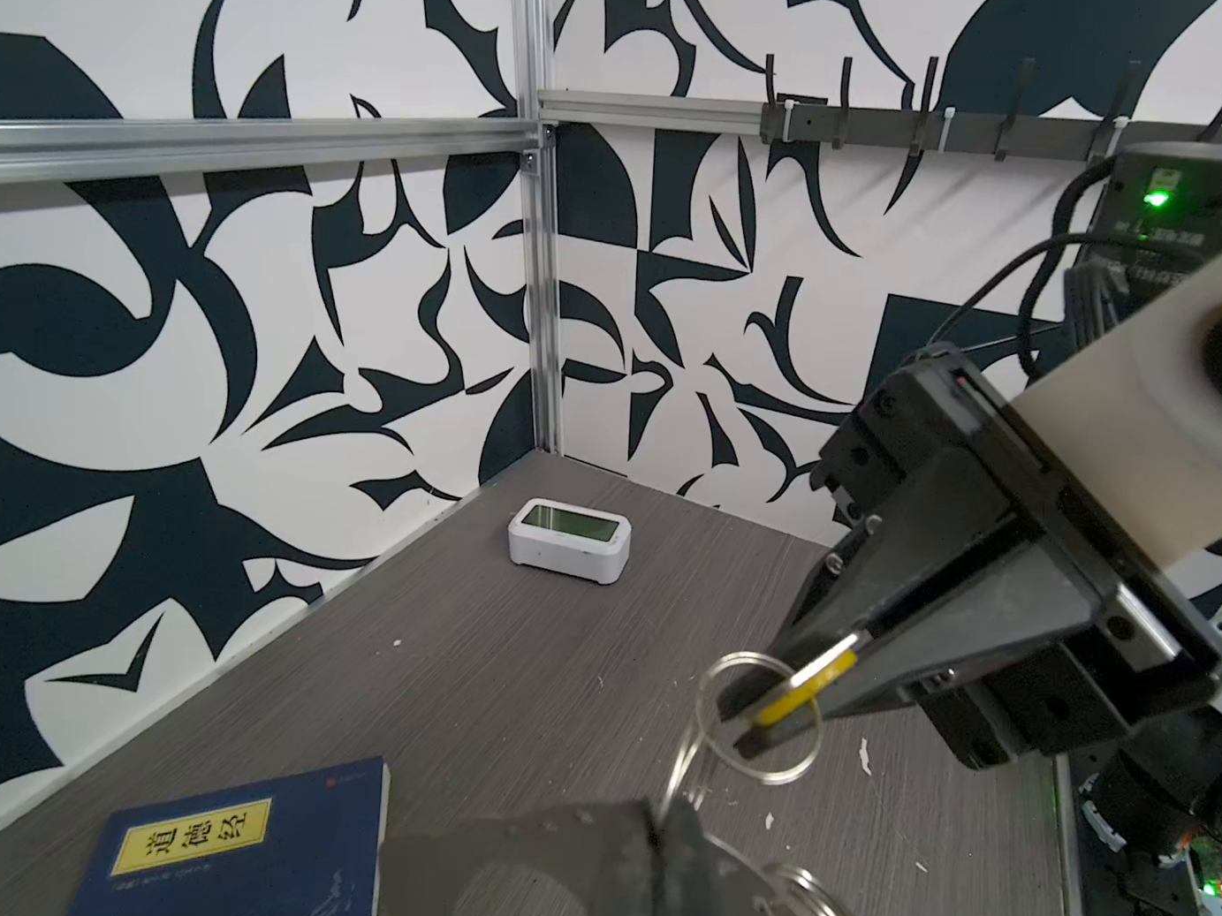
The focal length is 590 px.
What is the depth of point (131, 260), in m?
0.449
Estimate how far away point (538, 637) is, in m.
0.618
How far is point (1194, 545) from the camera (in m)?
0.130
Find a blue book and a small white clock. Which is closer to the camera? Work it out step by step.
Blue book: at (229, 893), depth: about 39.5 cm
Small white clock: at (576, 540), depth: about 67.9 cm
Comparison: 39.5 < 67.9
Closer to the camera: blue book
